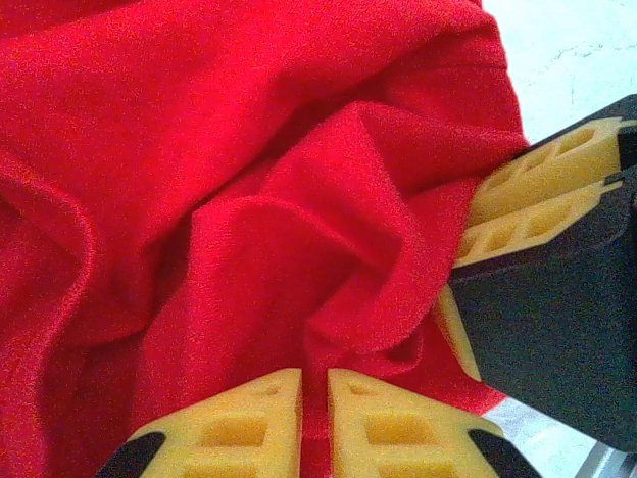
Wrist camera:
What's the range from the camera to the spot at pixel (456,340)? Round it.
That's 10 cm.
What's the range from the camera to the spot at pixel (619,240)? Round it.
That's 7 cm.
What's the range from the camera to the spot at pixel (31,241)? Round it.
That's 10 cm.
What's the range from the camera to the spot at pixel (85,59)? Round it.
That's 9 cm.
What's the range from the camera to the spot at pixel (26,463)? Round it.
That's 10 cm.
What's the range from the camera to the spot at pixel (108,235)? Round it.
That's 10 cm.
